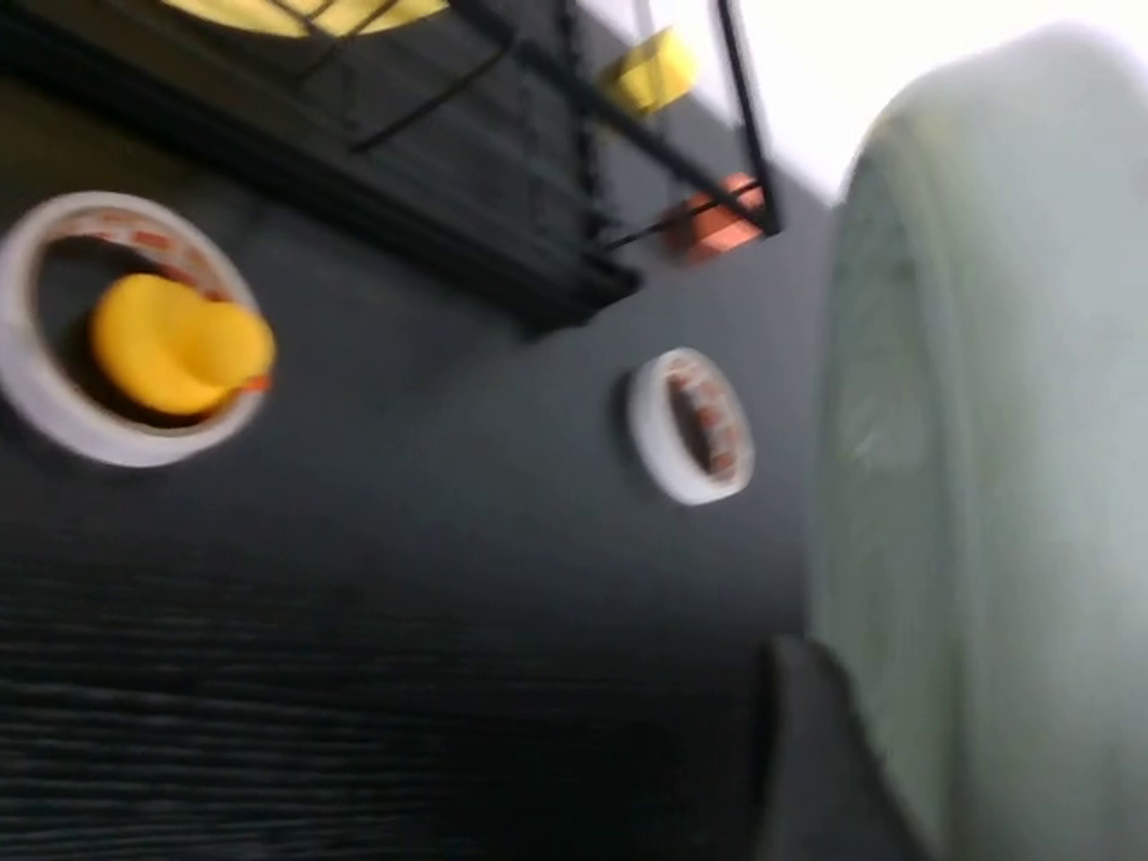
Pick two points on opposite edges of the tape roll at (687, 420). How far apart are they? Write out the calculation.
True size: about 9.4 cm
Opposite edges: (654, 359), (723, 497)
Apparent size = sqrt((723 - 654)^2 + (497 - 359)^2) = 154 px
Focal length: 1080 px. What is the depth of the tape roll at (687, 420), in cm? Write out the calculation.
Depth = focal length * true size / apparent size = 1080 * 9.4 / 154 = 65.9 cm
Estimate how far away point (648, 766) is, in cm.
52.9
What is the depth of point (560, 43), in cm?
71.5
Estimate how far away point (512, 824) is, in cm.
44.6
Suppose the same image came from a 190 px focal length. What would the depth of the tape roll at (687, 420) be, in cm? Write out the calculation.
Depth = focal length * true size / apparent size = 190 * 9.4 / 154 = 11.6 cm
